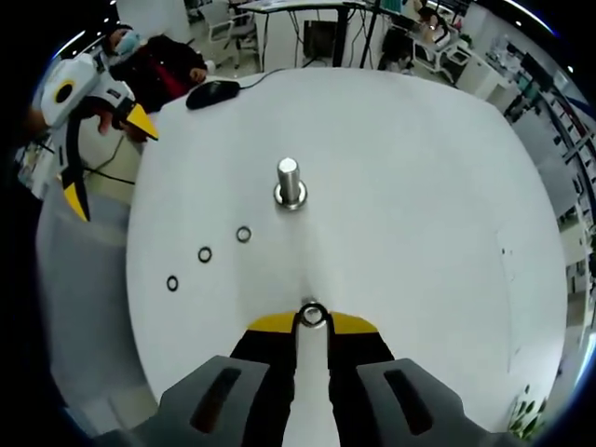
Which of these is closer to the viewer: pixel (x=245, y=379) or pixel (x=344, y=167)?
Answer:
Pixel (x=245, y=379).
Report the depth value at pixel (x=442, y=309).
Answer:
18.2 centimetres.
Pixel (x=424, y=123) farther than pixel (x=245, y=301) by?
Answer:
9.8 centimetres.
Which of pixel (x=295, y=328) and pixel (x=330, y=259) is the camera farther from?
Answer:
Pixel (x=330, y=259).
